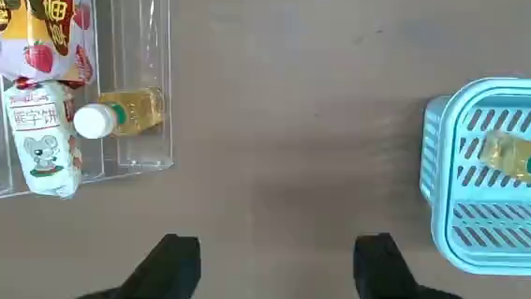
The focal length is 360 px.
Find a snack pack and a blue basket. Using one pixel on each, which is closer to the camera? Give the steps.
Snack pack: at (47, 7), depth: about 41.3 cm
Blue basket: at (498, 224), depth: about 51.9 cm
Comparison: 41.3 < 51.9
Closer to the camera: snack pack
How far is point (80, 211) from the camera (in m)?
0.609
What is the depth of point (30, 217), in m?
0.611
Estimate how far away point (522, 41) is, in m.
0.566
